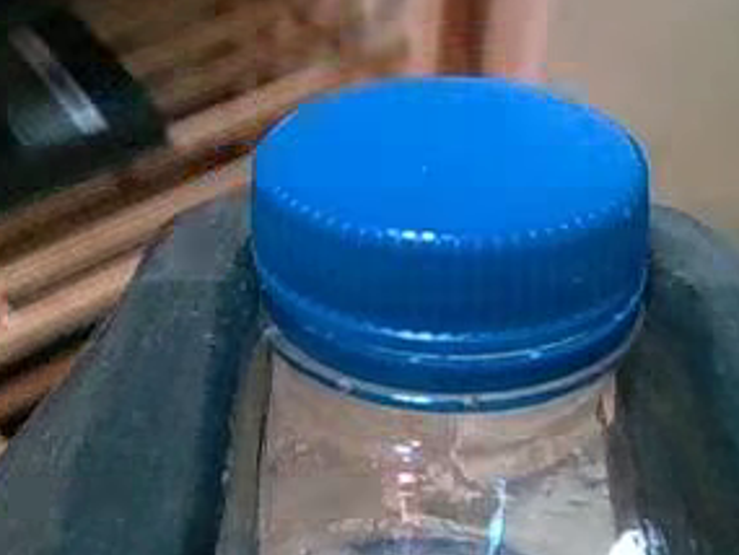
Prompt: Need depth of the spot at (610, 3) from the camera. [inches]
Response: 25.8in

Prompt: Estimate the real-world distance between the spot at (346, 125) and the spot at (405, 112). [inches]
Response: 0.2in

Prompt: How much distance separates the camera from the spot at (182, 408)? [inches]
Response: 2.6in

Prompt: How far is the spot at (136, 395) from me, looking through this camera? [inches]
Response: 2.6in

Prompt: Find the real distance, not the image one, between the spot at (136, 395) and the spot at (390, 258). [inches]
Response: 0.7in

